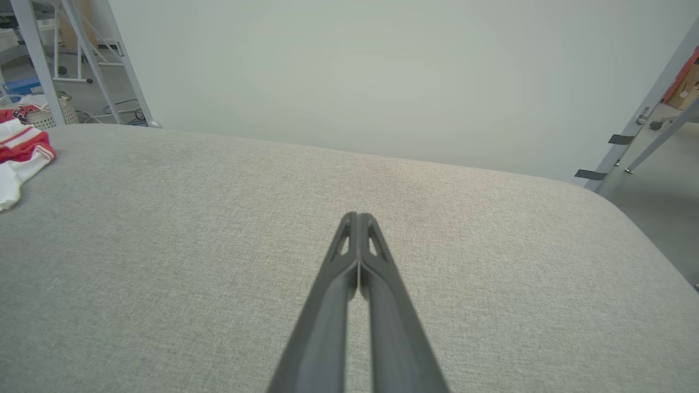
The point at (292, 150) appears at a camera distance of 45.5cm.
The point at (405, 195) lies at roughly 36.0cm from the camera.
The point at (377, 190) is at a depth of 36.3cm.
Ranking the point at (425, 155) and the point at (77, 188) by depth, the farther comes out as the point at (425, 155).
The point at (645, 111) and the point at (425, 155) are 44.5cm apart.
In the real scene, the point at (77, 188) and the point at (405, 195) are separated by 42.4cm, point to point.
The point at (645, 111) lies at roughly 51.0cm from the camera.
